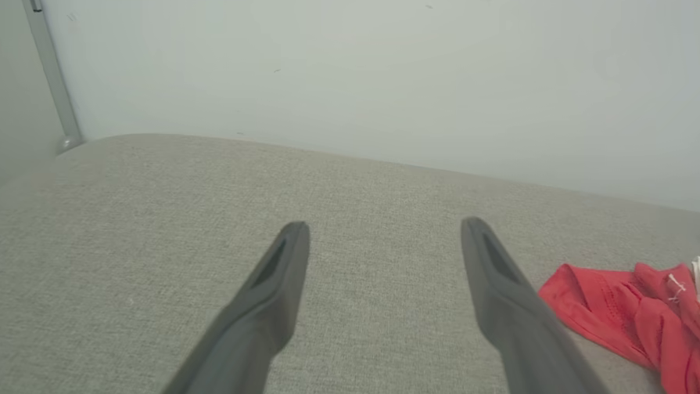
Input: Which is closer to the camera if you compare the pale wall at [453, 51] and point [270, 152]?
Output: Point [270, 152].
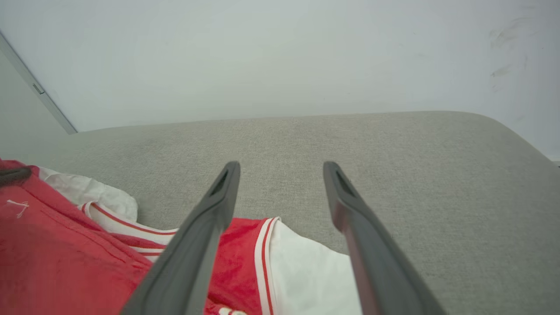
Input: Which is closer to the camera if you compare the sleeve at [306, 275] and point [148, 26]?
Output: The sleeve at [306, 275].
